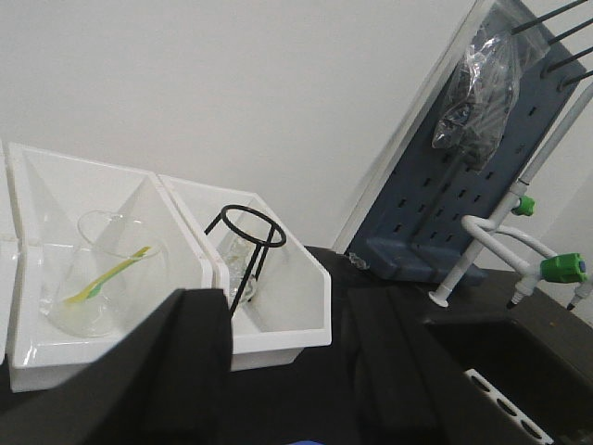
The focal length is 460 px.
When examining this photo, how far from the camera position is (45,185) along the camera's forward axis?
1.611 ft

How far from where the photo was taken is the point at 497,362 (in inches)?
41.01

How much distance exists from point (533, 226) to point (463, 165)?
1.864 feet

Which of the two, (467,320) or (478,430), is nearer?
(478,430)

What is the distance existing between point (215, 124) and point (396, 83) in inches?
12.81

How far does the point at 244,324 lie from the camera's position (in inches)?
22.14

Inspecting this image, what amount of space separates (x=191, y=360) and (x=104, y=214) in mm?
396

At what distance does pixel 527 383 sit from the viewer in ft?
3.261

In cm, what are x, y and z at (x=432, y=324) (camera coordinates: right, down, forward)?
(27.4, 21.3, 83.4)

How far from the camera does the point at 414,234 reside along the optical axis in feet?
3.263

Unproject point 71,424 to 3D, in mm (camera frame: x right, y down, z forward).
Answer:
(-29, 29, 63)

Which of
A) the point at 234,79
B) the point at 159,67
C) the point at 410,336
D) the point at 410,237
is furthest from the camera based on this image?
the point at 410,237

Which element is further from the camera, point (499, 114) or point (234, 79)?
point (499, 114)

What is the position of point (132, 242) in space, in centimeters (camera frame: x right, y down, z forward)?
(-14.4, 3.3, 44.3)

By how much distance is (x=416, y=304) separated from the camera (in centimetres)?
86.9

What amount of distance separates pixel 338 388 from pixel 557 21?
2.605ft

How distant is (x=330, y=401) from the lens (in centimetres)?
52.0

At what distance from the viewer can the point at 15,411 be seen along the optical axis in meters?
0.068

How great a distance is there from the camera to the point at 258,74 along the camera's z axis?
24.66 inches

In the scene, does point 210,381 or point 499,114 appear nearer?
point 210,381

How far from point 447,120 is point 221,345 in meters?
0.738

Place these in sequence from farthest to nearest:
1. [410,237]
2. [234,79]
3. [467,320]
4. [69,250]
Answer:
1. [410,237]
2. [467,320]
3. [234,79]
4. [69,250]

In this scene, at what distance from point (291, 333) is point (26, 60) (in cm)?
39.9
